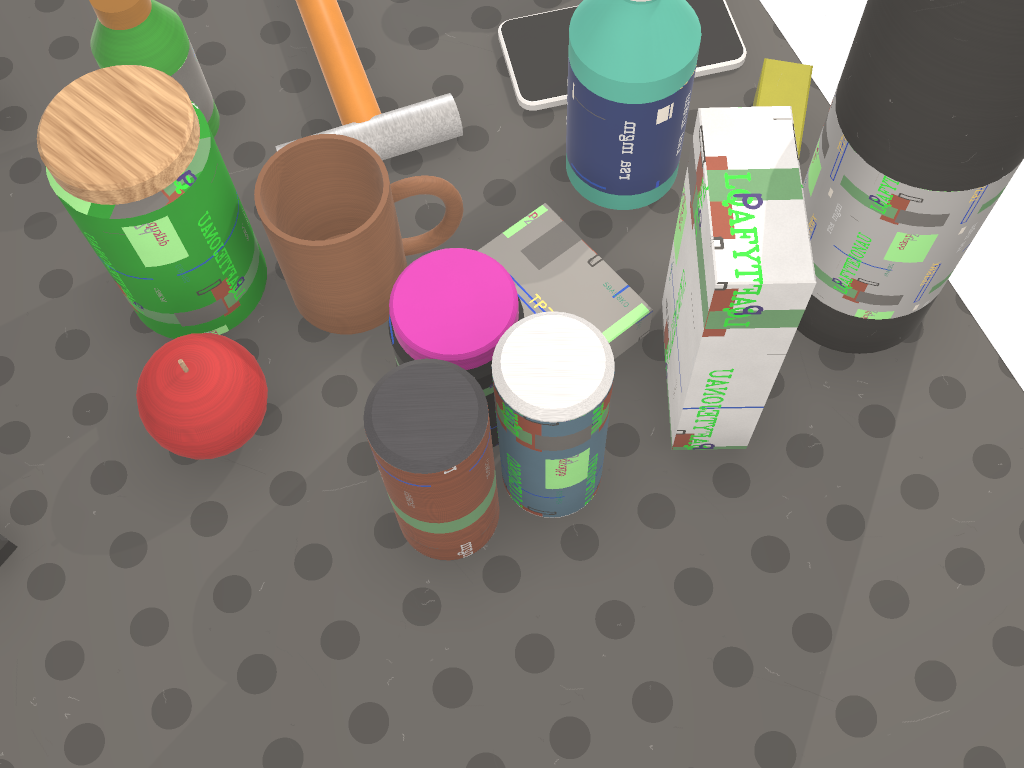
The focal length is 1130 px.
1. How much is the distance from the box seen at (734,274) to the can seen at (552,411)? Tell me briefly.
Somewhere around 94 mm.
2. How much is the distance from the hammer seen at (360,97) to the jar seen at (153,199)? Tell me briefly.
Somewhere around 195 mm.
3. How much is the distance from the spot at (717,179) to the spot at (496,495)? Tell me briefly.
Somewhere around 190 mm.
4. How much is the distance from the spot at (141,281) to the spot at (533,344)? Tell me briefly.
Somewhere around 223 mm.
